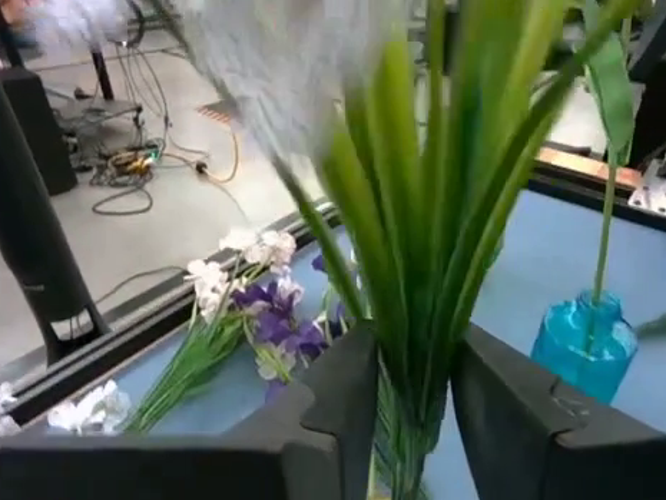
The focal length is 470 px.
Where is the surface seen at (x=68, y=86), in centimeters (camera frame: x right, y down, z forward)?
(-190.2, -117.8, 351.3)

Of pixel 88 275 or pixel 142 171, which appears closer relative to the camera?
pixel 88 275

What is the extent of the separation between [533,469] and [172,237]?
2.187 m

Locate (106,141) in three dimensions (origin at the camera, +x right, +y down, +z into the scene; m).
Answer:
(-1.384, -0.669, 2.977)

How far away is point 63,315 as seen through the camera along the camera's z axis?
52.45 inches

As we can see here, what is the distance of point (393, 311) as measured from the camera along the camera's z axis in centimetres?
10.0

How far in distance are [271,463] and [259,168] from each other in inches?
107.21

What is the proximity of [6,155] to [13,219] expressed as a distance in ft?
0.519

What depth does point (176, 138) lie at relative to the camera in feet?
10.092

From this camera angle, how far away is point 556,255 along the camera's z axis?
514 mm

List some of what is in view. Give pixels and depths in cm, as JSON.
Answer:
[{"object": "upright white flower stems", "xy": [410, 282], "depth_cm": 9.9}]

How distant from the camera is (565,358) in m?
0.297

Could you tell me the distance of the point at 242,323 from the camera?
395 mm

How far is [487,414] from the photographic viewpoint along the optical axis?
3.06 inches

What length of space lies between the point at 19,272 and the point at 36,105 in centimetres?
132.9

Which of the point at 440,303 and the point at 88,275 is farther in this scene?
the point at 88,275

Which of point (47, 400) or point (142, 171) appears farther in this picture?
point (142, 171)

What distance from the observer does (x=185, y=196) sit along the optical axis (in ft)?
7.952
